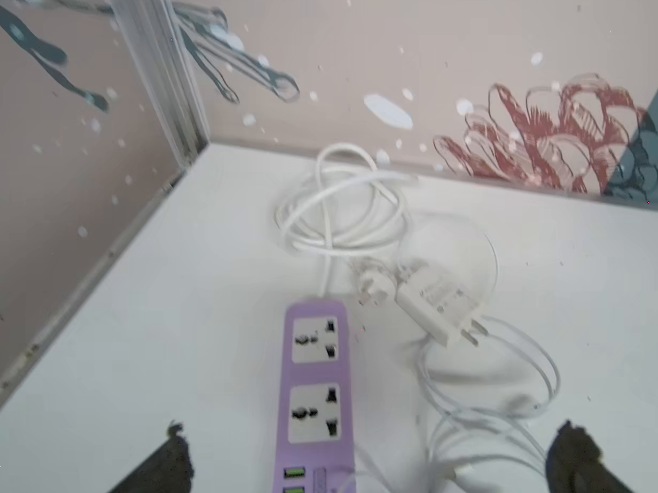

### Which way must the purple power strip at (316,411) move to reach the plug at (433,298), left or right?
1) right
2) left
1)

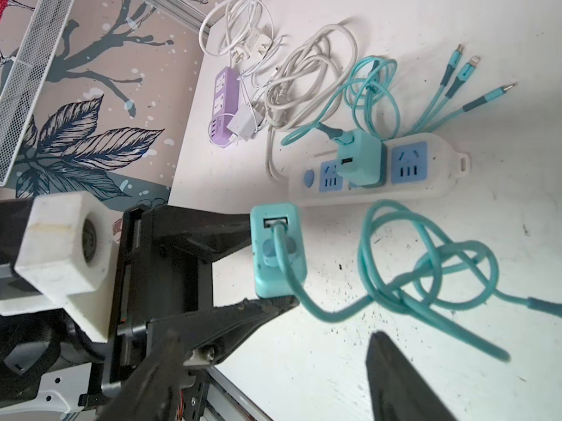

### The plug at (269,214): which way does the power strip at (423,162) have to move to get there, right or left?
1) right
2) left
2)

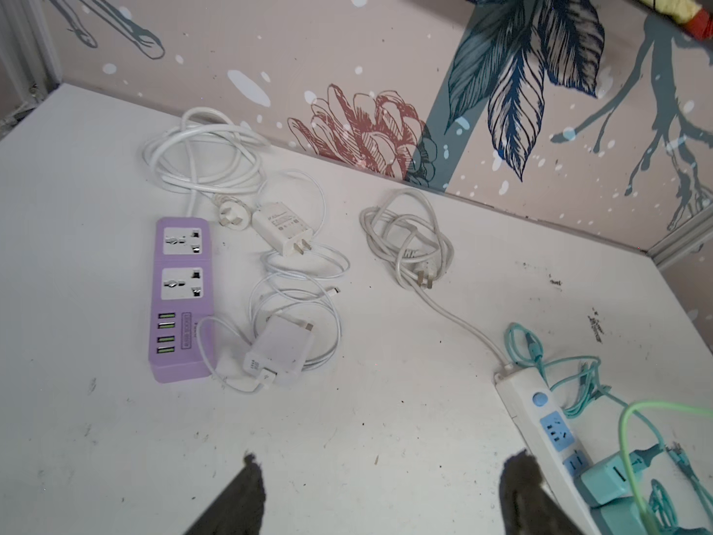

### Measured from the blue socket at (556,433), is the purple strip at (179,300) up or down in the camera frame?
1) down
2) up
2)

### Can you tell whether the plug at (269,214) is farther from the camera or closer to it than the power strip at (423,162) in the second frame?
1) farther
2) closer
2)

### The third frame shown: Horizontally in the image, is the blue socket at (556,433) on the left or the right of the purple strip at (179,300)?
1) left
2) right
2)

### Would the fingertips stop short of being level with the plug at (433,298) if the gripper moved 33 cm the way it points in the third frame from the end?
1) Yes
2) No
2)

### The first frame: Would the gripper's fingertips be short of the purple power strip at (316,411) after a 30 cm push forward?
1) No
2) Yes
1)

